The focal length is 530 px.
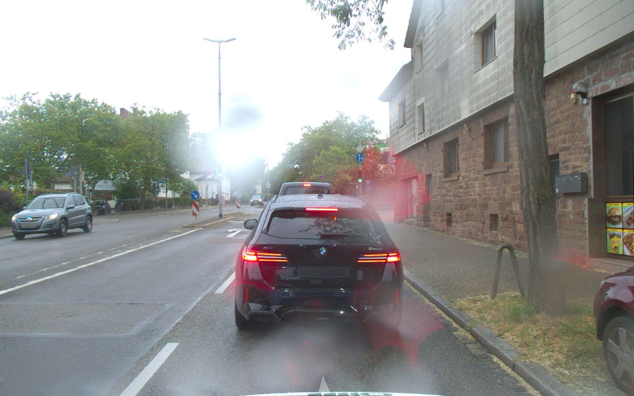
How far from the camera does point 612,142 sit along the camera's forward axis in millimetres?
9731

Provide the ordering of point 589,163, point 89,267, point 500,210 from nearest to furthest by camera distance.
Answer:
point 589,163 → point 89,267 → point 500,210

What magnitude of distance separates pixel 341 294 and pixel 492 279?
4.55m

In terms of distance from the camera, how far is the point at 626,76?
8899 millimetres

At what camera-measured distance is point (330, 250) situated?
207 inches

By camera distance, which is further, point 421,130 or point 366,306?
point 421,130

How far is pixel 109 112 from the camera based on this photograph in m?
56.8

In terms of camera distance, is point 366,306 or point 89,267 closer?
point 366,306

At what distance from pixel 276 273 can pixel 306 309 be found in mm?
457

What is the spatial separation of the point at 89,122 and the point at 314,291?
54741 millimetres

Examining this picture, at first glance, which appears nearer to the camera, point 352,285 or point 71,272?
point 352,285

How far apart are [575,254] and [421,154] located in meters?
12.3

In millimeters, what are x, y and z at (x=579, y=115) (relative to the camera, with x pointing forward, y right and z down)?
(10368, 5001, -1464)

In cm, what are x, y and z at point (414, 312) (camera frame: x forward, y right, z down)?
(530, 92, 112)

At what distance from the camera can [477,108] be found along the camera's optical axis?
15008mm

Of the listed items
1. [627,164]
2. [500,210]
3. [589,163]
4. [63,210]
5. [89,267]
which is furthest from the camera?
[63,210]

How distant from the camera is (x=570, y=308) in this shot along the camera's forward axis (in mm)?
5707

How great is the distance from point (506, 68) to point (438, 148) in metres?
7.02

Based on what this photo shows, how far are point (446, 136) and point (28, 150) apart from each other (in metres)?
43.1

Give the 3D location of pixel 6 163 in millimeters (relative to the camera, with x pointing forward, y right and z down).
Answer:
(50673, -29989, -2858)

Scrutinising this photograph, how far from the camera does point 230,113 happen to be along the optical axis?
31.8 metres

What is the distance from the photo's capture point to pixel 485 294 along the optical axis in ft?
25.0

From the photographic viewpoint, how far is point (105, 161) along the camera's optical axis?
194 ft
